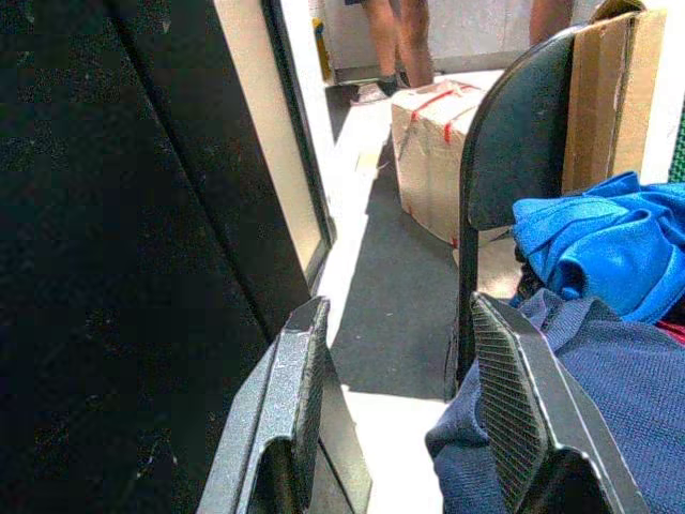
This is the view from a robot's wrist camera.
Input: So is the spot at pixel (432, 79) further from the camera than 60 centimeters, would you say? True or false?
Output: true
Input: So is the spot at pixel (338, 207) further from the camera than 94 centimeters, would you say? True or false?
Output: true
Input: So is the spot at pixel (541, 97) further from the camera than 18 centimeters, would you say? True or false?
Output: true
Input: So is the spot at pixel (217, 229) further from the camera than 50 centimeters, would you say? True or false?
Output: false
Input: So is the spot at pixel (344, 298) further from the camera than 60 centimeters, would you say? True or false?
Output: true
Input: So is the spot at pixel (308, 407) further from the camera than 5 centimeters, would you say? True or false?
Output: true
